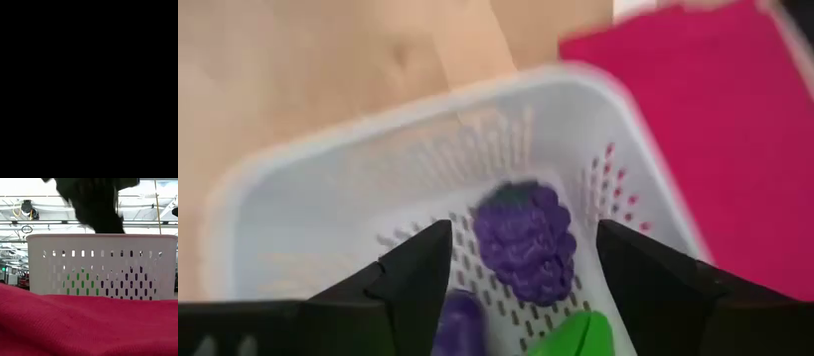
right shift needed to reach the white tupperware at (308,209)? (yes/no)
no
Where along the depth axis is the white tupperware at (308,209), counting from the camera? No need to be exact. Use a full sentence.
The photo places the white tupperware at (308,209) at a depth of 5 inches.
